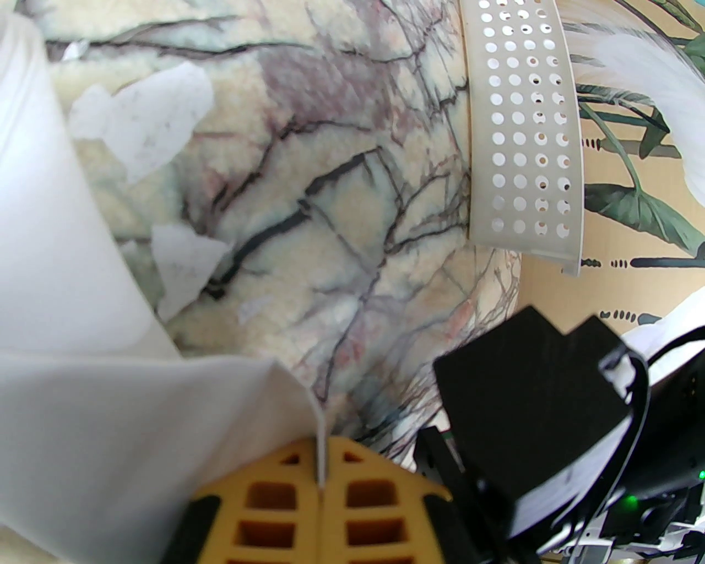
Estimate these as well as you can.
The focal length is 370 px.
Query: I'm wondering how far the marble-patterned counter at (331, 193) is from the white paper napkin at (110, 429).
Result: 96 mm
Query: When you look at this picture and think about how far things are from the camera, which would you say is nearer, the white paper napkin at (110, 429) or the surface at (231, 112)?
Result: The white paper napkin at (110, 429)
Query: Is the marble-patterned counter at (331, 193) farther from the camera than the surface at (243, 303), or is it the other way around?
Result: The marble-patterned counter at (331, 193)
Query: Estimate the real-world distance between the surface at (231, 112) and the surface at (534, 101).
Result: 210 mm
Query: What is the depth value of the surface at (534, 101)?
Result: 192 mm
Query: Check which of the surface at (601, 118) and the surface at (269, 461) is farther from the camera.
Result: The surface at (601, 118)
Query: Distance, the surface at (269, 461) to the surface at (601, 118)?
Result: 613 mm
